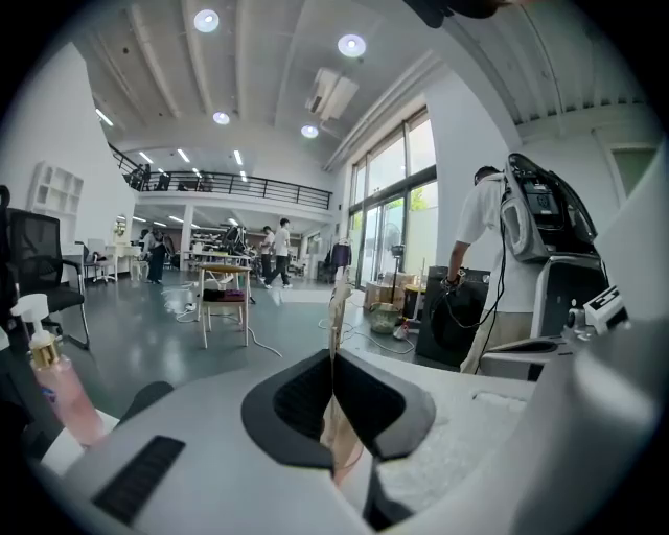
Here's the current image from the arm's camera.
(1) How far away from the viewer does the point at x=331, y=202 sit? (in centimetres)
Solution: 574.9 centimetres.
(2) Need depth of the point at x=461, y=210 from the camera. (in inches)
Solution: 66.9 inches.
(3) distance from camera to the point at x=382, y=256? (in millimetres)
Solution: 3592 millimetres.
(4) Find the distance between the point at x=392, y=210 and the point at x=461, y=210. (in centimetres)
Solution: 176.5 centimetres.
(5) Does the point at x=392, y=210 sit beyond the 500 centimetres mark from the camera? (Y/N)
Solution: N.
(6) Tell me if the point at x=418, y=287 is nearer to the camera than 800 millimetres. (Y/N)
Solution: N.
